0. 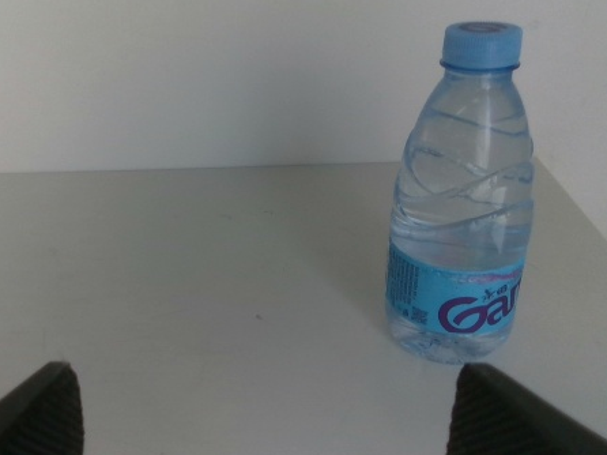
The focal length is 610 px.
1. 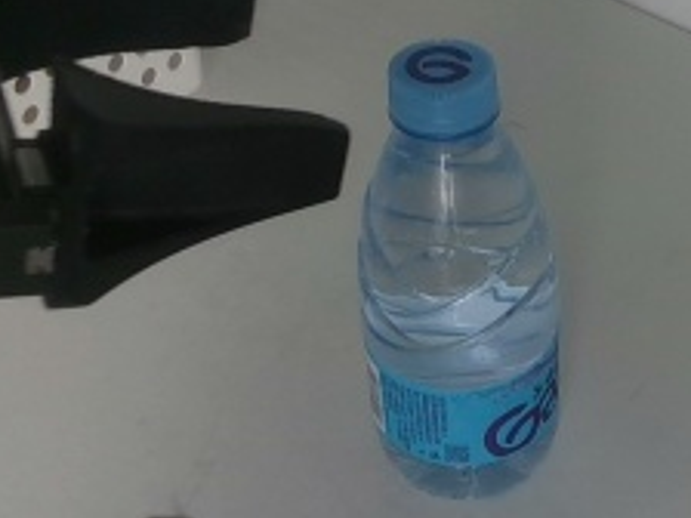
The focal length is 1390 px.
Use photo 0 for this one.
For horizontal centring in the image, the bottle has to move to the left.
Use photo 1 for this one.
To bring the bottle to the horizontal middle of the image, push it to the left.
